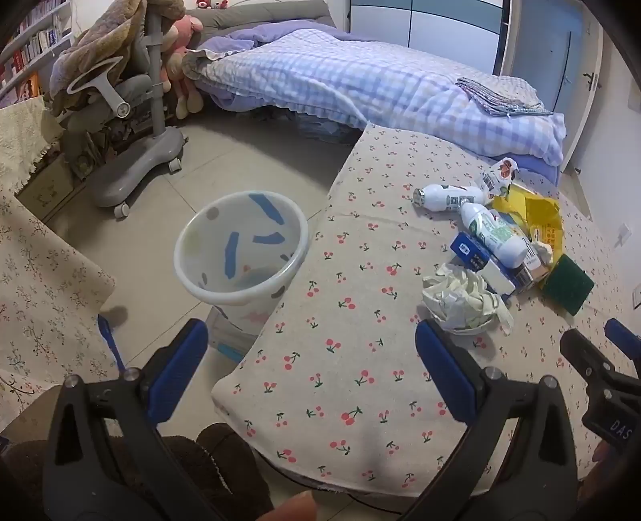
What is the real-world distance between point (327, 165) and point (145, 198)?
769 millimetres

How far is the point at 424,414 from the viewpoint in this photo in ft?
0.538

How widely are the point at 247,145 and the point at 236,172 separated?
227mm

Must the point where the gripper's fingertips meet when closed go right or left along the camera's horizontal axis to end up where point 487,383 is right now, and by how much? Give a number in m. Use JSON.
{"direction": "right", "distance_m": 0.057}

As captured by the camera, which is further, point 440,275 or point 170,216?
point 170,216

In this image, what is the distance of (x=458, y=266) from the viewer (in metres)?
0.242

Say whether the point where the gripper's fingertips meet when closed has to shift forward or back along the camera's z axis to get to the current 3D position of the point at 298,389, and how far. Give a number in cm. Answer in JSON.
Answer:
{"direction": "forward", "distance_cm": 5.8}

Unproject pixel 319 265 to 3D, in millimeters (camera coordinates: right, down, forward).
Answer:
(9, 14, 272)

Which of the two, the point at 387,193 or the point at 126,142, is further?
the point at 126,142

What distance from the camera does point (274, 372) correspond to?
202 millimetres

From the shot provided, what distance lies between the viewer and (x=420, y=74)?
0.473 meters

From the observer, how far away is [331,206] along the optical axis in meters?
0.332

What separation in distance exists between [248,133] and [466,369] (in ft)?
4.214

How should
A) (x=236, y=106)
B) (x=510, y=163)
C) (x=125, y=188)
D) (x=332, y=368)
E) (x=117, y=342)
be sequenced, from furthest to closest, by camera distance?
(x=236, y=106), (x=125, y=188), (x=117, y=342), (x=510, y=163), (x=332, y=368)

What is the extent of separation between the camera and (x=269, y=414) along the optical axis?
0.177 meters

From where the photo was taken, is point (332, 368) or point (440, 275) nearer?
point (332, 368)

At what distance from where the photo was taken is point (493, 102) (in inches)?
14.05

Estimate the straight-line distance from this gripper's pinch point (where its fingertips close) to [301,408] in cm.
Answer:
10.7

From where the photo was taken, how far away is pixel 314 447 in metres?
0.155

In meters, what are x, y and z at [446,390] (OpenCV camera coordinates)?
(0.050, 0.051, 0.071)

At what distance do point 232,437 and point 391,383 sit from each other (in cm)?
35.6

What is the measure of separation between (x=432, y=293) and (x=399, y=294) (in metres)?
0.036

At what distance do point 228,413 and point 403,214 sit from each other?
30.9 cm

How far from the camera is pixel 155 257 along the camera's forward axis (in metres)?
0.665

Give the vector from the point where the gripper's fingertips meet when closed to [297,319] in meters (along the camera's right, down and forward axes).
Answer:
(-0.013, 0.030, 0.104)

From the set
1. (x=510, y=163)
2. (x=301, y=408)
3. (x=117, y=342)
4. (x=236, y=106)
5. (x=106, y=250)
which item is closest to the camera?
(x=301, y=408)

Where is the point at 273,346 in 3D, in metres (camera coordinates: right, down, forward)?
(-0.035, 0.087, 0.219)
